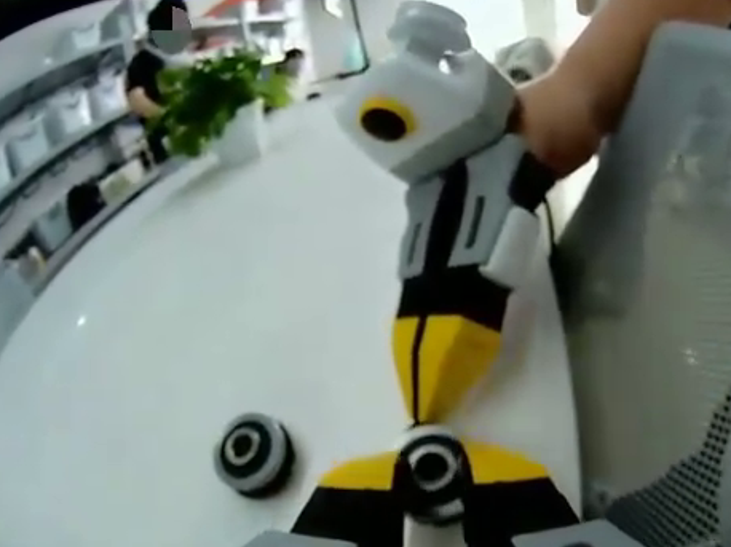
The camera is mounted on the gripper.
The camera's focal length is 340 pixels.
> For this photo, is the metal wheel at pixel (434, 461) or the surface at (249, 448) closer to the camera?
The metal wheel at pixel (434, 461) is in front.
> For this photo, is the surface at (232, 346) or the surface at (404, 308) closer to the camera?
The surface at (404, 308) is in front.
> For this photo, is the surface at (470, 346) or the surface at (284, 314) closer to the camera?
The surface at (470, 346) is in front.
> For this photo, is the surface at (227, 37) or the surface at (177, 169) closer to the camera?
The surface at (177, 169) is in front.
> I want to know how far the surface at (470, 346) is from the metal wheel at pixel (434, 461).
About 0.048 meters.
